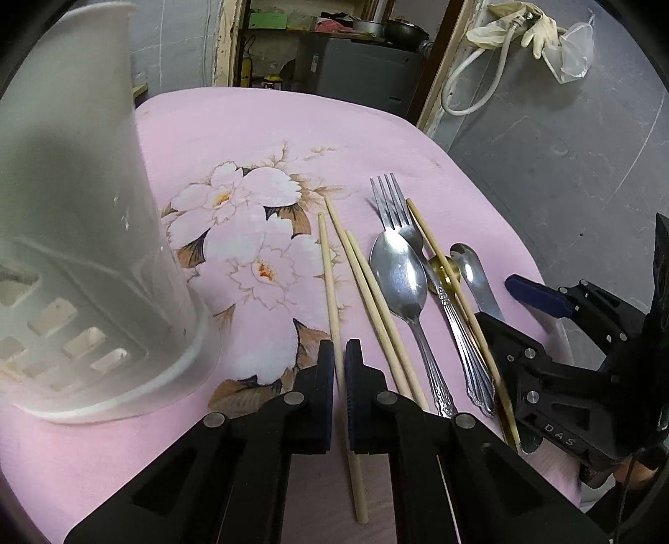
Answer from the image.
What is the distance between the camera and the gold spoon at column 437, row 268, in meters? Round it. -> 0.16 m
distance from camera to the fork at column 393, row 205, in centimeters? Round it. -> 19 cm
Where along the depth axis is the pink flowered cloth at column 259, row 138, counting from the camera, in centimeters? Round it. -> 22 cm
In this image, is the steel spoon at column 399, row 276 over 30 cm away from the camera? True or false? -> false
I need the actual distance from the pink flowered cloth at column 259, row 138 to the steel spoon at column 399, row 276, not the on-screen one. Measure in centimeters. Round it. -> 20 cm
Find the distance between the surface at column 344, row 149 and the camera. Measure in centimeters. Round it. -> 24 cm
